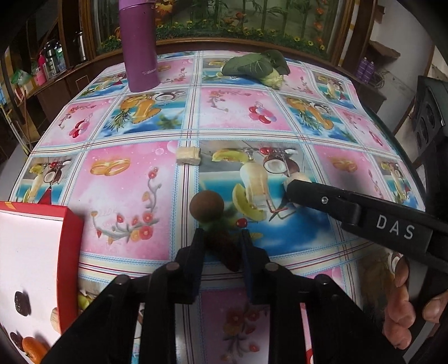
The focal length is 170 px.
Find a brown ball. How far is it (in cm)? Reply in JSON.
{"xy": [206, 206], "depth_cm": 12.5}
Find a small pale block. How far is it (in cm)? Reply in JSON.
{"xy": [188, 155], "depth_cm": 15.1}
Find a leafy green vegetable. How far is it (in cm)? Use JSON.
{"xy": [255, 66], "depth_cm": 27.4}
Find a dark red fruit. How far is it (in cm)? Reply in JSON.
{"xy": [224, 249], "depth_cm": 12.0}
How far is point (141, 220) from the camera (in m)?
0.13
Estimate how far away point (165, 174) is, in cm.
15.9
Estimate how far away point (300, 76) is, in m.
0.34
